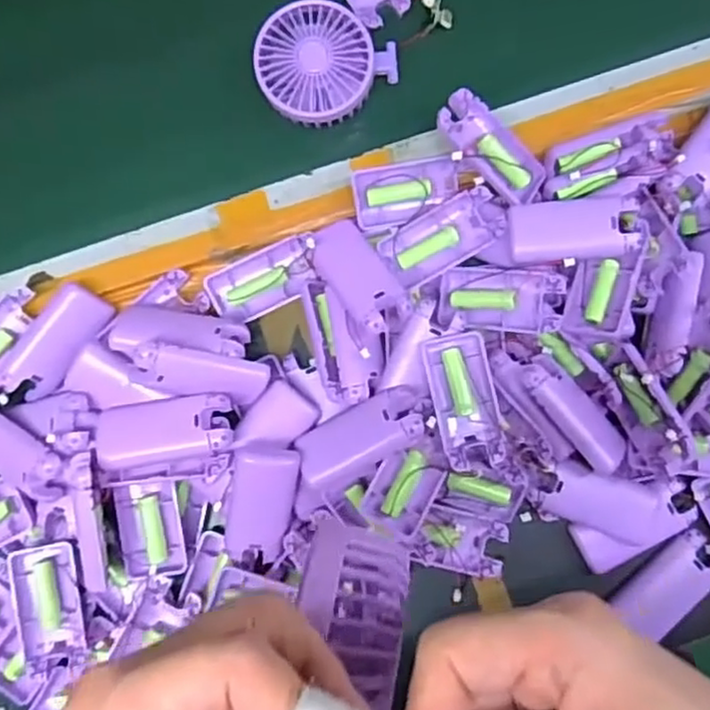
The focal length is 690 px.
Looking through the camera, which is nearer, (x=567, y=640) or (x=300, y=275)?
(x=567, y=640)

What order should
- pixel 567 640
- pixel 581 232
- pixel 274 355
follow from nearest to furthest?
1. pixel 567 640
2. pixel 581 232
3. pixel 274 355

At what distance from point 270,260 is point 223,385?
4.22 inches

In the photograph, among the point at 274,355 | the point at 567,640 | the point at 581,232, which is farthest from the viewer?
the point at 274,355

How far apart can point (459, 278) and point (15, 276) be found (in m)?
0.34

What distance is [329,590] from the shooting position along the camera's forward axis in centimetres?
26.1

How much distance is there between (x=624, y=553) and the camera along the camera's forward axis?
1.643ft

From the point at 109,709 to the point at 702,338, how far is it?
0.43 meters

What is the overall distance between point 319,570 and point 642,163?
408mm

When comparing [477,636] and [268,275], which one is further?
[268,275]

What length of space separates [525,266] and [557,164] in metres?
0.09

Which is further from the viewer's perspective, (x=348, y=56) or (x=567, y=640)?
(x=348, y=56)

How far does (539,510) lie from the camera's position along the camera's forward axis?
1.682 feet

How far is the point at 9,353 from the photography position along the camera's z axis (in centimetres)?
52.6

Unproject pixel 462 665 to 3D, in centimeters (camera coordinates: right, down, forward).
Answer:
(3.1, 8.6, 19.2)

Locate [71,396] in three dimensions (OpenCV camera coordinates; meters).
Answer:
(-0.201, 0.029, 0.507)

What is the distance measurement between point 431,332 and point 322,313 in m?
0.09

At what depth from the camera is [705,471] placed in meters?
0.49

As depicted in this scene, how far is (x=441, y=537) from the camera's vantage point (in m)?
0.51

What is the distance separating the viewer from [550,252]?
49.0 centimetres

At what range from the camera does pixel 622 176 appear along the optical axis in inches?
20.20

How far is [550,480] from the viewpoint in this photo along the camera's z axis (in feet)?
1.66

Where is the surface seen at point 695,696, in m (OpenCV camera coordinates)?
(0.089, 0.089, 0.176)
